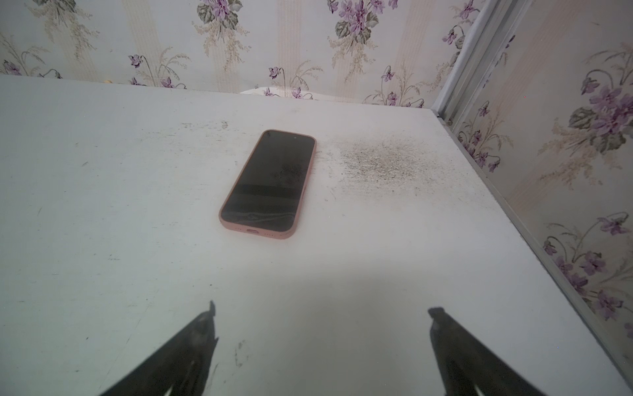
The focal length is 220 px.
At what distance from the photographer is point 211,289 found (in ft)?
0.584

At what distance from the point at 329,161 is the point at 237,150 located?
0.404 ft

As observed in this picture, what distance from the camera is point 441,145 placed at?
0.347 metres

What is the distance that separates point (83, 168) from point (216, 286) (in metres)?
0.216

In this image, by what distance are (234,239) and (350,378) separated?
0.140m

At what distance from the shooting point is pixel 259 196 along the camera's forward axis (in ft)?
0.768

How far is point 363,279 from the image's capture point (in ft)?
0.643

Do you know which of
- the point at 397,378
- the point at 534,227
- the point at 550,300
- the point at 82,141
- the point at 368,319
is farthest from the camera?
the point at 534,227

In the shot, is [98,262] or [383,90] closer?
[98,262]

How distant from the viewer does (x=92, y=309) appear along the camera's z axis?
162mm

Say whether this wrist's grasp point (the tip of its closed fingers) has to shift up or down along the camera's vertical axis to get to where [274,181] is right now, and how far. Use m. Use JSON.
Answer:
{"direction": "up", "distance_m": 0.067}

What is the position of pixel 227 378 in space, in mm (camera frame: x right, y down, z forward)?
(-60, 110, 145)

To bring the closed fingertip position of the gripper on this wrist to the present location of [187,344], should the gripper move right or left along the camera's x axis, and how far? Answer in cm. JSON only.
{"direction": "left", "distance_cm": 4.6}

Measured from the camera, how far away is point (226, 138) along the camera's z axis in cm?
30.8

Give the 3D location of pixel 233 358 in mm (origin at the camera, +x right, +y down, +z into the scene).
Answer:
(-59, 103, 152)

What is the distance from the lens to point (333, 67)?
42.3 cm

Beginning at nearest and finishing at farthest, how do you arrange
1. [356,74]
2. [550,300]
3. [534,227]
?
1. [550,300]
2. [534,227]
3. [356,74]

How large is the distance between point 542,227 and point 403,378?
290mm

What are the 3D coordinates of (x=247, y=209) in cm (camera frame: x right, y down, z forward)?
(-7.1, 1.2, 22.3)

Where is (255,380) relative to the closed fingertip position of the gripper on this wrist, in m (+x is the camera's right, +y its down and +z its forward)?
(-0.042, 0.062, 0.050)

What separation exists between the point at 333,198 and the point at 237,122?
19.4 centimetres

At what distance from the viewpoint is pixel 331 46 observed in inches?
15.81

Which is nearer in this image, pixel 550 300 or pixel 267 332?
pixel 267 332

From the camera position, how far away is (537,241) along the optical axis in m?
0.302

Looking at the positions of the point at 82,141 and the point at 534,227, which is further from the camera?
the point at 534,227

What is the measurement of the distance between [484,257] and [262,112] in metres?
0.346

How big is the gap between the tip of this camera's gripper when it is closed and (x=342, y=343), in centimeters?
8.6
